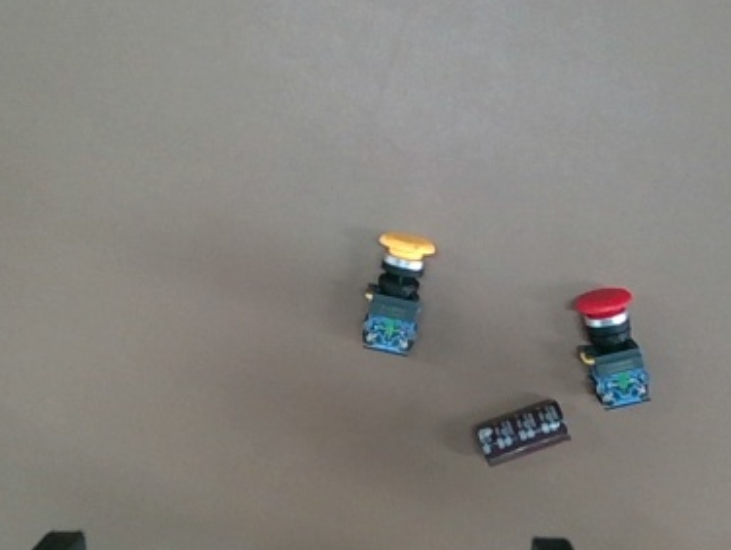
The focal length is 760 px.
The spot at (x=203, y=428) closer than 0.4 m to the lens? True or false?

false

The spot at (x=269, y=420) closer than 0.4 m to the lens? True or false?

false

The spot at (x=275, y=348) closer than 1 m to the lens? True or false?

true

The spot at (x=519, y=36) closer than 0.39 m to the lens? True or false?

false

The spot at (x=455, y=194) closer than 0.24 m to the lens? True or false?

false

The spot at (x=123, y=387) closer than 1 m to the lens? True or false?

true

